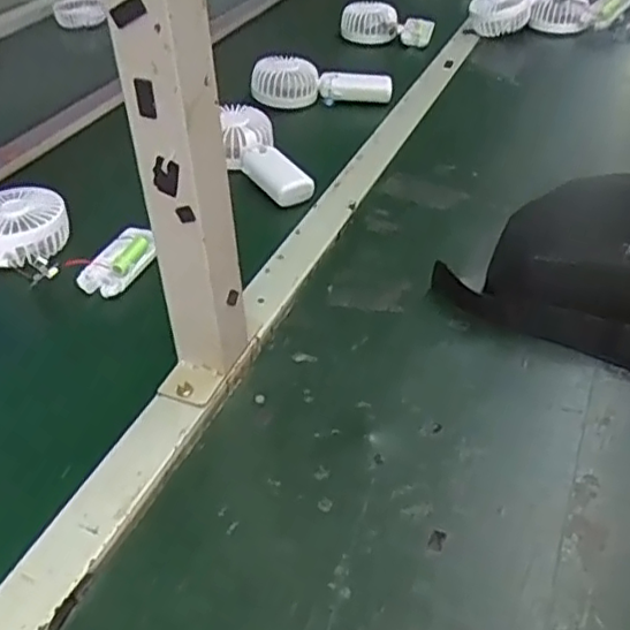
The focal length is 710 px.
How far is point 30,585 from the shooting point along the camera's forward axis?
1.328ft

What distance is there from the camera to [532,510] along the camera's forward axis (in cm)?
43.5

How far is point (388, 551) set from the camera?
1.375 ft

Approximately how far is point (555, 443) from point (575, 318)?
111 mm

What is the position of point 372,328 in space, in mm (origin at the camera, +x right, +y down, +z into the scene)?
(46, 11, 573)

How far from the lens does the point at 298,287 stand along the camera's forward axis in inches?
24.02

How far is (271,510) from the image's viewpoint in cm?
44.6

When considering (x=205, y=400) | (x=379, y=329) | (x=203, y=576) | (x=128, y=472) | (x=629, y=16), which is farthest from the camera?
(x=629, y=16)

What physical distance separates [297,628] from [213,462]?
130 mm

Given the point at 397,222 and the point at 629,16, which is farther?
the point at 629,16

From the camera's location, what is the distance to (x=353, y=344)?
0.559 m

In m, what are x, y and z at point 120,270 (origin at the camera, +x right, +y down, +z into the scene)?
(-0.175, -0.040, 0.640)

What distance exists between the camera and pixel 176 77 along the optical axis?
0.386m

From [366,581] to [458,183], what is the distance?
45.5cm

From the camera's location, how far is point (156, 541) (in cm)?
43.3

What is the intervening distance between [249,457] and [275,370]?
0.085 metres

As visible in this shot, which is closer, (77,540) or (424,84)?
(77,540)

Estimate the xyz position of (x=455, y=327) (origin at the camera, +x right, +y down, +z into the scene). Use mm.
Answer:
(112, 10, 567)

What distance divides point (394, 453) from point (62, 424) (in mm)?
327

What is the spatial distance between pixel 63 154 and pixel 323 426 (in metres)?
0.535

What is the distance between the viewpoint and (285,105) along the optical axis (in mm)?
917

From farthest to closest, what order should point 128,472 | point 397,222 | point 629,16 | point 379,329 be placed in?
point 629,16 > point 397,222 > point 379,329 > point 128,472

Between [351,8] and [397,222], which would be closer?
[397,222]
